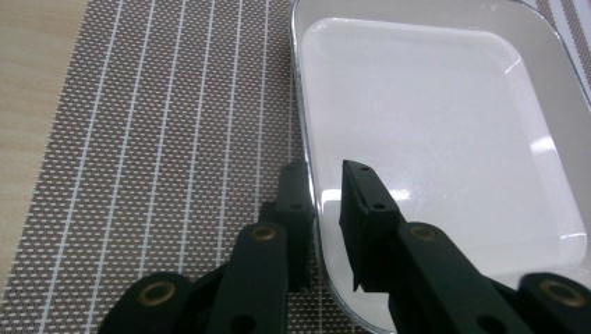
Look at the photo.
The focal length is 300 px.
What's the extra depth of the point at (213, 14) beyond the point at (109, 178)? 3.0 centimetres
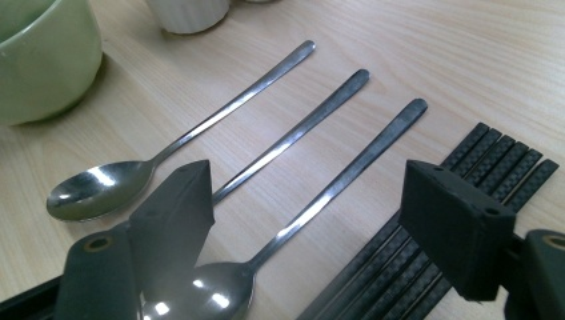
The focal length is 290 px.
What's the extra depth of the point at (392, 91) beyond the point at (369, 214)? 3.6 centimetres
